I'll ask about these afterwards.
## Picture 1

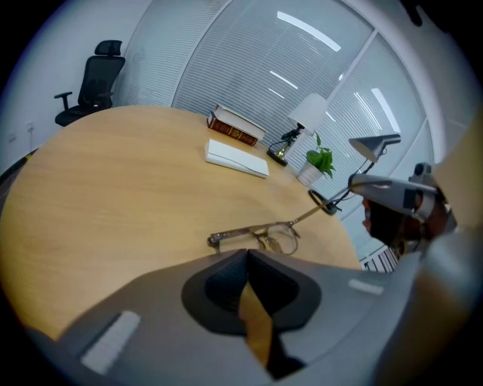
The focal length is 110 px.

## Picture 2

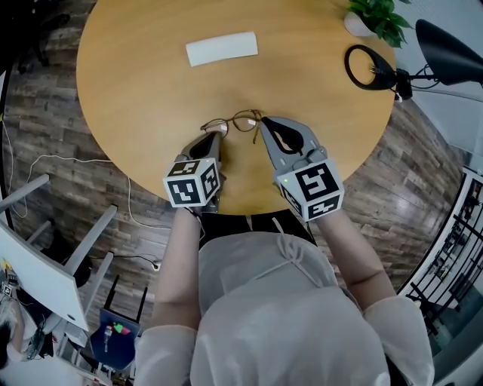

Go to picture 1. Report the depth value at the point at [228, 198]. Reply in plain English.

About 17.3 cm.

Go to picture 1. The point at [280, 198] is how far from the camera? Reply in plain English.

The point at [280, 198] sits about 26.8 cm away.

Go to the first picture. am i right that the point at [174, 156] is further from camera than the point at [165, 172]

Yes.

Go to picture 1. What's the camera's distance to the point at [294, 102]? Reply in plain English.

Maybe 64.7 cm.

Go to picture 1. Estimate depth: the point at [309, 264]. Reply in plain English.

Roughly 6.0 cm.

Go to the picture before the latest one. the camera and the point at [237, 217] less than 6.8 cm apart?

No.

